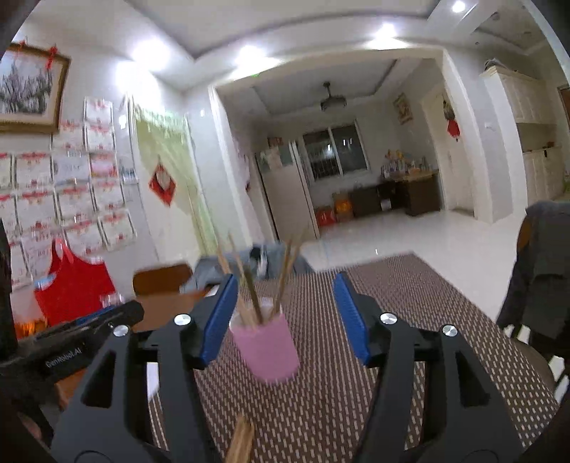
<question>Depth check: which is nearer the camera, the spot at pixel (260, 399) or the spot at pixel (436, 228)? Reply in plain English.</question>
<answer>For the spot at pixel (260, 399) versus the spot at pixel (436, 228), closer to the camera is the spot at pixel (260, 399).</answer>
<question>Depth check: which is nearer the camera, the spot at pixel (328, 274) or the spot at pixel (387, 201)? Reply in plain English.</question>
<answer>For the spot at pixel (328, 274) versus the spot at pixel (387, 201), closer to the camera is the spot at pixel (328, 274).</answer>
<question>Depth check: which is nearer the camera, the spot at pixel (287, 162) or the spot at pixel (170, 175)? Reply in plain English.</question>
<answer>For the spot at pixel (287, 162) versus the spot at pixel (170, 175), closer to the camera is the spot at pixel (170, 175).</answer>
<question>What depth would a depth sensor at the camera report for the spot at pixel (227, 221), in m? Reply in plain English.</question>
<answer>The estimated depth of the spot at pixel (227, 221) from the camera is 2.30 m.</answer>
